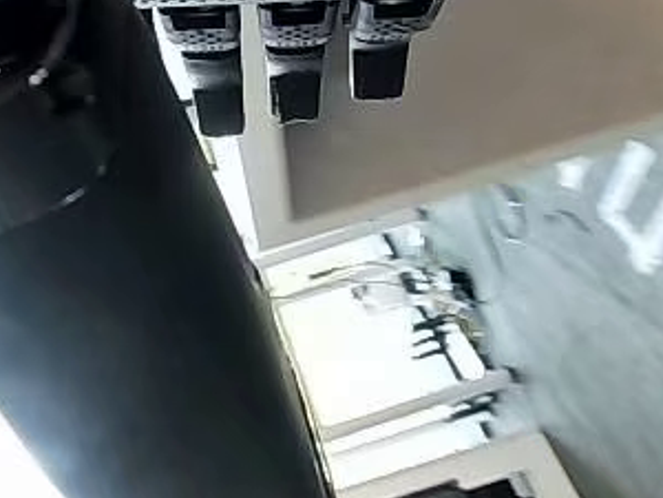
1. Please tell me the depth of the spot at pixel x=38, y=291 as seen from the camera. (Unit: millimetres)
It's roughly 69 millimetres from the lens.
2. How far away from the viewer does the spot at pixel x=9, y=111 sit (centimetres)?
Roughly 5.5 centimetres.
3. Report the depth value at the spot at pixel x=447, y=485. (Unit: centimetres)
Its depth is about 179.2 centimetres.
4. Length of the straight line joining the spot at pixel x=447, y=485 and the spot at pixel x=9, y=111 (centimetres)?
I'd say 185.7 centimetres.
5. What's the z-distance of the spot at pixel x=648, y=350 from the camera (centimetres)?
It's 142.2 centimetres away.
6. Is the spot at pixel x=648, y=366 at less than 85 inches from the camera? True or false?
true
